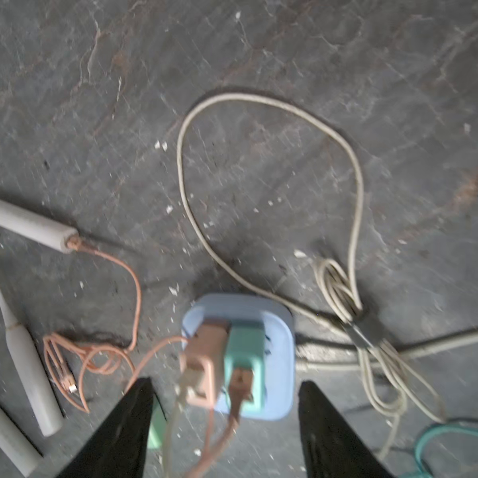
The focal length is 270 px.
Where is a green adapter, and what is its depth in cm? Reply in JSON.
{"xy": [246, 344], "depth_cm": 18.7}
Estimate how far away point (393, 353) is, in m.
0.216
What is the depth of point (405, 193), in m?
0.193
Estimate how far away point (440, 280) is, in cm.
20.0
